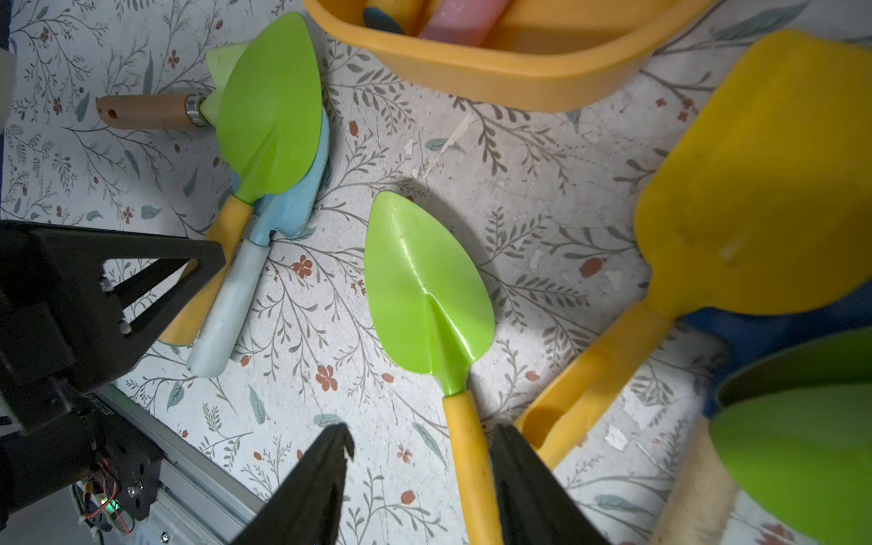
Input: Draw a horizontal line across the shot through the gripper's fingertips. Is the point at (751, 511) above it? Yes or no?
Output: No.
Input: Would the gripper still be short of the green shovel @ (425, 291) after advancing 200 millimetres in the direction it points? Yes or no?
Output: No.
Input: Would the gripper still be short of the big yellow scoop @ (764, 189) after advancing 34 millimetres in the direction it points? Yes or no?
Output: Yes.
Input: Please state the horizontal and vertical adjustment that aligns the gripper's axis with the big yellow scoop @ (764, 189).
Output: Right by 5.3 inches; up by 2.3 inches.
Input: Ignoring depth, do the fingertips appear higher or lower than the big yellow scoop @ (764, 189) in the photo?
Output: Lower.
